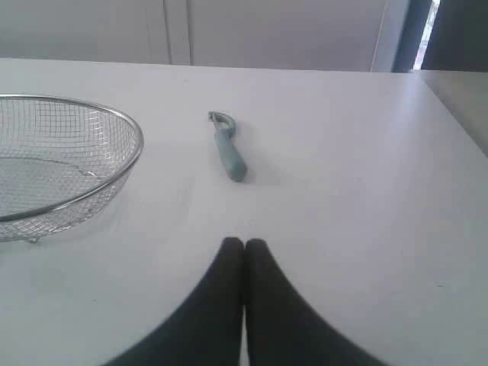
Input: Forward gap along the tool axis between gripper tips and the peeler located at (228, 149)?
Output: 33cm
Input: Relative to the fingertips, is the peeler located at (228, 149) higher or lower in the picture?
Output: higher
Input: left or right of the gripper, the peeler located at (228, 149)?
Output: left
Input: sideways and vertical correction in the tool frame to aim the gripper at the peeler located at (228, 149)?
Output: left: 2cm, down: 6cm
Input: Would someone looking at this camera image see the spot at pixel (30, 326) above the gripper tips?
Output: no
